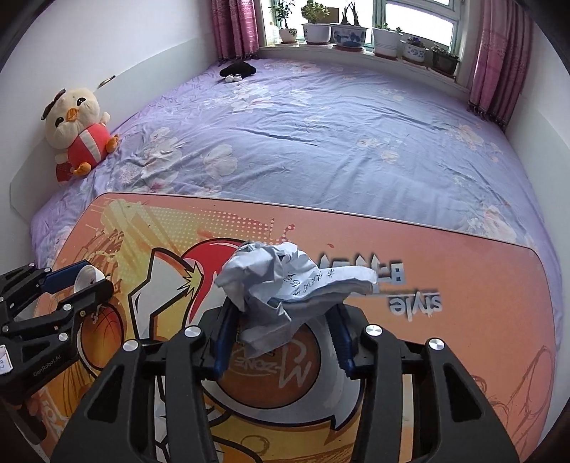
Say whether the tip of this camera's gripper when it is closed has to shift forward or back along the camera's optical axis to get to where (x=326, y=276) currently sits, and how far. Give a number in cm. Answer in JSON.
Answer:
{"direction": "back", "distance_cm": 3.4}

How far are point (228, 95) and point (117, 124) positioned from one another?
2.298ft

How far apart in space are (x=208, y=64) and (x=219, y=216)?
174.1 centimetres

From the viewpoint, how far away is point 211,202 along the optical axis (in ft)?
0.597

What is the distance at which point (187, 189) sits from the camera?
0.568 m

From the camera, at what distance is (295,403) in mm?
91

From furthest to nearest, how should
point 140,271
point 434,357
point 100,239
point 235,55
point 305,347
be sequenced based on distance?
1. point 235,55
2. point 100,239
3. point 140,271
4. point 305,347
5. point 434,357

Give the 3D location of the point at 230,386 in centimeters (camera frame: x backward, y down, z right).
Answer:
(-9.8, 8.4, -3.0)

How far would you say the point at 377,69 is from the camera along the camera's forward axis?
102.2 centimetres

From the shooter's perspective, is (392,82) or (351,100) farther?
(392,82)

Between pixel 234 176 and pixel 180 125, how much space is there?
496mm

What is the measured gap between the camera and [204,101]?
0.935 meters

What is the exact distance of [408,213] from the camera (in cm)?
46.0

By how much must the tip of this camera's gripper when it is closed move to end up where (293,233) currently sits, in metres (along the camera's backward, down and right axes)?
(-0.027, -0.038, 0.005)

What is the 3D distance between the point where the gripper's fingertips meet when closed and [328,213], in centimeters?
7.2

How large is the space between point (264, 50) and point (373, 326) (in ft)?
6.082

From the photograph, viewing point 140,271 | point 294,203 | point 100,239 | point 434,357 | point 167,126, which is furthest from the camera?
point 167,126

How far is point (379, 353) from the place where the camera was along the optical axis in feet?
0.205

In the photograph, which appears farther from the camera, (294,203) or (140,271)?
(294,203)

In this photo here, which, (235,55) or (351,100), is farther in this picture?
(235,55)

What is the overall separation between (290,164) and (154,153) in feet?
1.768

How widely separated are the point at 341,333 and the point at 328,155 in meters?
0.590

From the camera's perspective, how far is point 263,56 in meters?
1.278

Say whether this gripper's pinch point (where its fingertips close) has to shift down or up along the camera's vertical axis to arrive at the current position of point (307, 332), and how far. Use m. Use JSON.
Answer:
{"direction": "down", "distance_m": 0.019}

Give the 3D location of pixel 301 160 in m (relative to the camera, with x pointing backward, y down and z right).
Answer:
(-0.581, -0.204, 0.045)

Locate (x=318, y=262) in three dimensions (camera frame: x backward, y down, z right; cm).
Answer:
(-14.1, 1.8, 2.2)

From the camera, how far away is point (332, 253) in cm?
14.5
